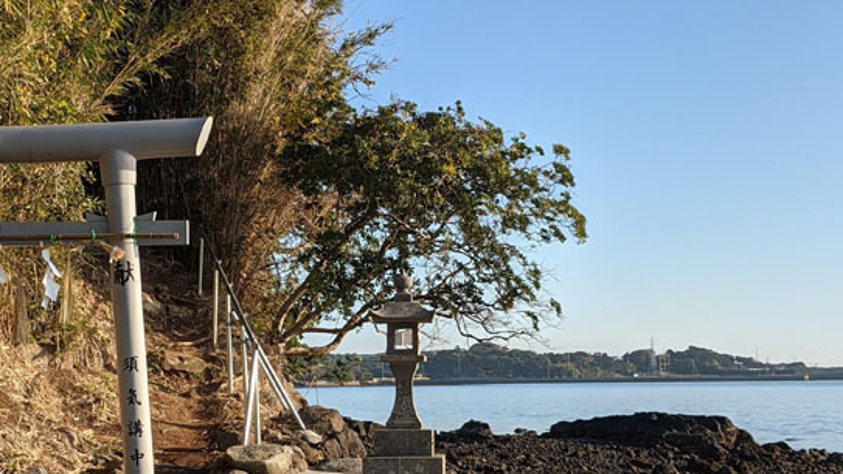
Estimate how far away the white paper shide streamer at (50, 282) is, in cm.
575.8
